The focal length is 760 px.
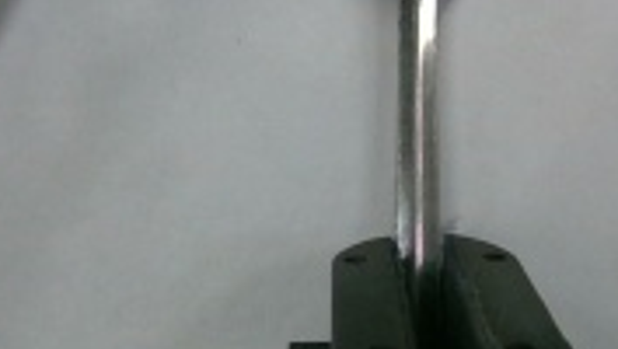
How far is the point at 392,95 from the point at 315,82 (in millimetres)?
12

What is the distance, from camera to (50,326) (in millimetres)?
113

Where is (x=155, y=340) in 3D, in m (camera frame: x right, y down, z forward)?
(-0.023, 0.025, 0.112)

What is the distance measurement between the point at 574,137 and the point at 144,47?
0.066 m

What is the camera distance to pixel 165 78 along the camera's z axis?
4.62 inches

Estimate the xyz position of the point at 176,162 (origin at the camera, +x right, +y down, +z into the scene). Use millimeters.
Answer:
(-20, -2, 115)

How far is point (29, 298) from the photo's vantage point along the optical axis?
114 millimetres

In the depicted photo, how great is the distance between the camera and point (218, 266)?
0.370 ft

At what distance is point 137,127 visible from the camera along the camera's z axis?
0.117 metres

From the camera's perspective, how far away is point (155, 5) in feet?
0.390

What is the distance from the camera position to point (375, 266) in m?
0.092

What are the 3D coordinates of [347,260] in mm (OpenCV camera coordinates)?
(5, 11, 96)

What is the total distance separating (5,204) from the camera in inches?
4.59

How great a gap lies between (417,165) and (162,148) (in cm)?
3.8

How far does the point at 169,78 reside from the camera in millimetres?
117

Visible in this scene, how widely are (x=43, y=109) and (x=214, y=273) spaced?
0.036 meters

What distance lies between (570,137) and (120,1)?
71 mm
